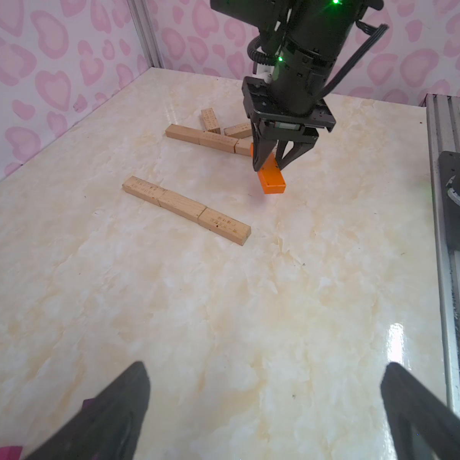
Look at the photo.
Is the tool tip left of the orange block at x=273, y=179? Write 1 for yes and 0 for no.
1
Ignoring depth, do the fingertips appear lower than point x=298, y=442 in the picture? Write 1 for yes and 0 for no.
0
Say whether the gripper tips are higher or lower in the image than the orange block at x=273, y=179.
lower
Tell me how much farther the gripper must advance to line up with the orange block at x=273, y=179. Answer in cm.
approximately 28.3 centimetres
